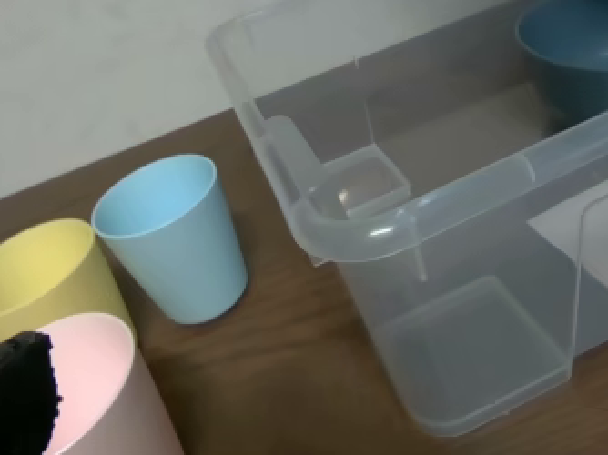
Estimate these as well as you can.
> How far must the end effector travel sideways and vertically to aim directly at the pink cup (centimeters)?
Left 7.7 cm, down 12.0 cm.
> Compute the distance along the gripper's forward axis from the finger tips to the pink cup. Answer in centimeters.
Roughly 7.8 cm.
